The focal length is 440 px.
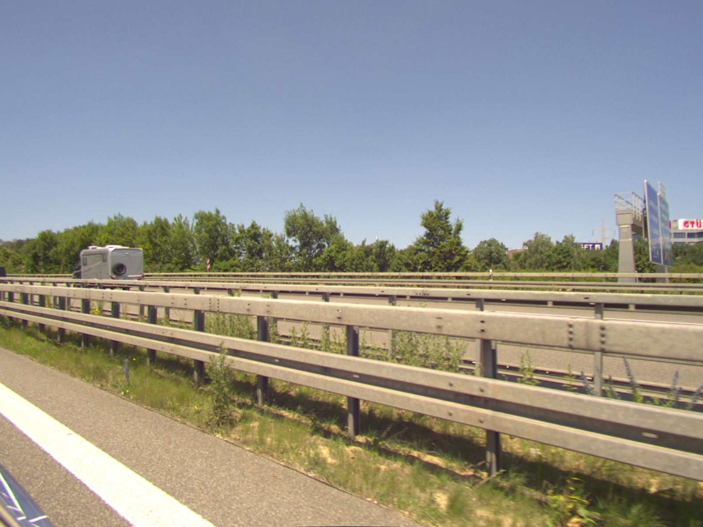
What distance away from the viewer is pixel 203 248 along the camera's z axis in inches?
1788

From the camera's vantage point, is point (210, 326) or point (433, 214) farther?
point (433, 214)

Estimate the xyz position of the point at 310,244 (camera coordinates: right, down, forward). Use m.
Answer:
(-3.51, -1.59, 37.81)

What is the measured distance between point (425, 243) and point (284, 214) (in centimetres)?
1251

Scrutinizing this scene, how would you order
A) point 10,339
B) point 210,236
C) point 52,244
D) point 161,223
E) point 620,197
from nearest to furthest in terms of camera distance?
point 10,339 < point 620,197 < point 210,236 < point 161,223 < point 52,244

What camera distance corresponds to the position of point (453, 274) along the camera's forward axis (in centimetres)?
2675

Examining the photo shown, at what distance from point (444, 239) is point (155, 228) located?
33.8 metres

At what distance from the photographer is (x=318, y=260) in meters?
34.5

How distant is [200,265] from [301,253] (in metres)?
11.8

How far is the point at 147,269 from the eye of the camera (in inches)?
1041

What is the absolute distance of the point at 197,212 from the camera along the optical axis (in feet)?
145

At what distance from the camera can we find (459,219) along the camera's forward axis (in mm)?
28327

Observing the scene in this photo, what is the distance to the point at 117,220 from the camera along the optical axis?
6116 centimetres

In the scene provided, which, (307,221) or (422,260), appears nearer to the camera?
(422,260)

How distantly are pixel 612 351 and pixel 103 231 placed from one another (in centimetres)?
6281

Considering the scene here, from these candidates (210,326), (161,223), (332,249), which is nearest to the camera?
(210,326)

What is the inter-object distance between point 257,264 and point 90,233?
32491mm

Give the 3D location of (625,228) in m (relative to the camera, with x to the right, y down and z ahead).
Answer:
(15.06, -1.89, 24.18)

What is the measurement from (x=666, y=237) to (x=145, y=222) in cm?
5168

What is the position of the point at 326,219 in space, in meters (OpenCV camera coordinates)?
(-2.03, -3.49, 36.03)

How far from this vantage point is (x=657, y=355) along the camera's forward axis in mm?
2382

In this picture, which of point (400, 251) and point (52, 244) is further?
point (52, 244)

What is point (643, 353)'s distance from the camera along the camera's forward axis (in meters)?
2.43
